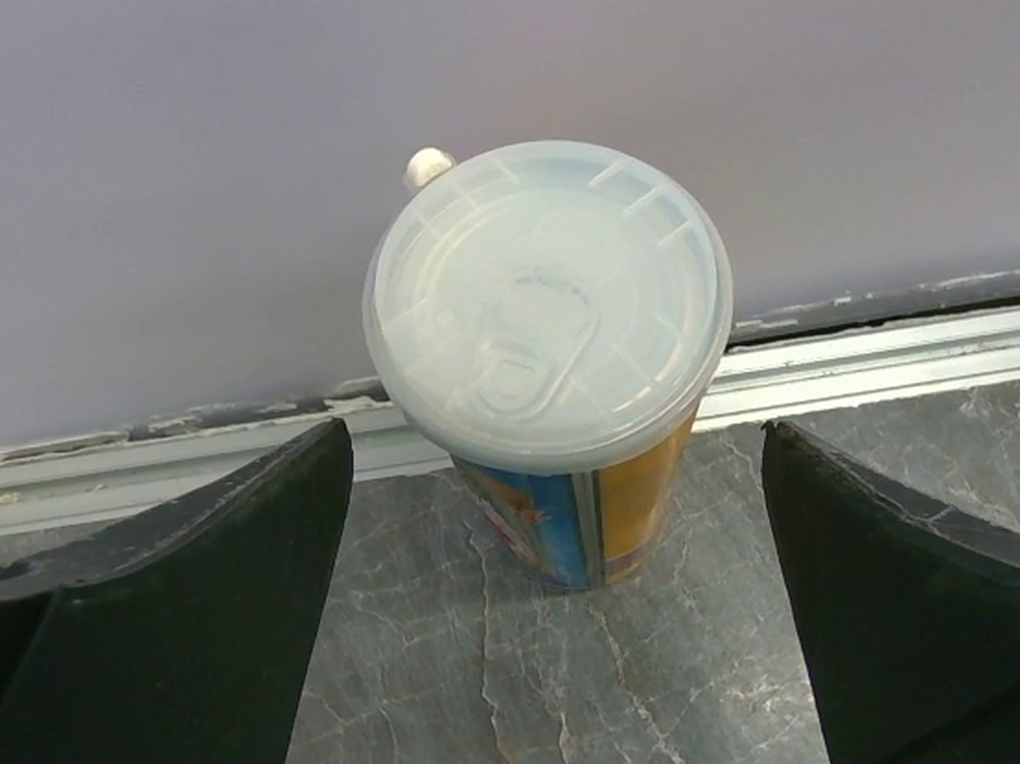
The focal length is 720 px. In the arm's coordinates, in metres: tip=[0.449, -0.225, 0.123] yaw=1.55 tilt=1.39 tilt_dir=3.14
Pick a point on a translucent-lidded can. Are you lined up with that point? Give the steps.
Translucent-lidded can: pixel (549, 291)
Spot straight below the gripper: (554, 448)
Offset right in the image ≈ 0.003 m
Offset up in the image ≈ 0.014 m
Image right, in the arm's axes = (cos(yaw), sin(yaw)) = (cos(1.55), sin(1.55)) = (0.021, 1.000)
Image up, in the arm's axes = (-sin(yaw), cos(yaw)) = (-1.000, 0.021)
Move = offset right × image right + offset up × image up = 0.003 × (0.021, 1.000) + 0.014 × (-1.000, 0.021) = (-0.014, 0.003) m
New position = tip + move = (0.449, -0.225) + (-0.014, 0.003) = (0.435, -0.222) m
Distance to move = √((-0.014)² + 0.003²) = 0.014 m
Lined up (within 0.02 m)? 0.014 < 0.02, so yes
